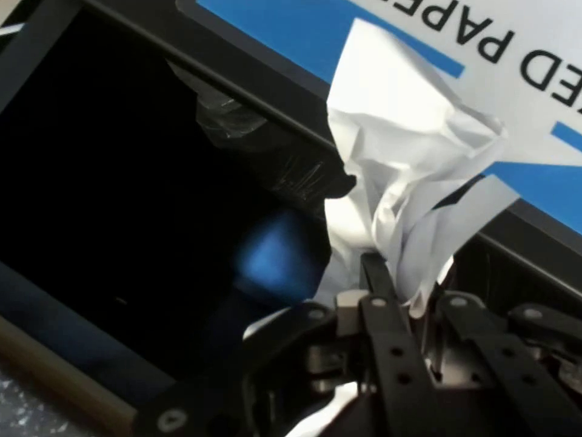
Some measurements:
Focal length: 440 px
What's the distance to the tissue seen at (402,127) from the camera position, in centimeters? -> 15.8
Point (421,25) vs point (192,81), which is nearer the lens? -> point (421,25)
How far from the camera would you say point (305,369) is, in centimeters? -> 11.8
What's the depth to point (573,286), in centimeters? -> 17.5
